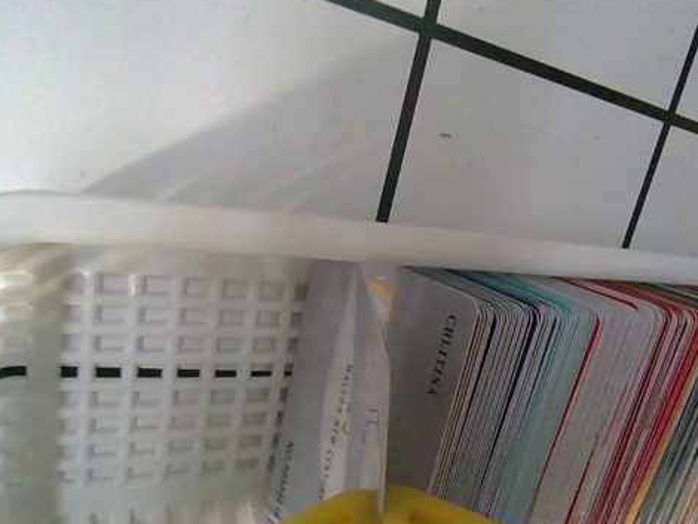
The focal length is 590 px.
closer one? the point at 504,5 / the point at 23,153 The point at 23,153.
What distance separates the point at 441,319 from the camera? About 11.6 cm.
Which has the larger depth value, the point at 639,126 or the point at 475,319? The point at 639,126.
Depth of the point at 517,256 from the viewer? About 13.3 cm.
So how far away from us is the point at 685,172 in this picture? About 20.9 cm.
Distance from the point at 23,153 to the point at 517,256? About 10.8 cm.
Straight-line distance, the point at 504,5 to the point at 685,172? About 10.0 cm.
Length of the straight line joining the point at 441,319 and the point at 475,319? About 0.7 cm.
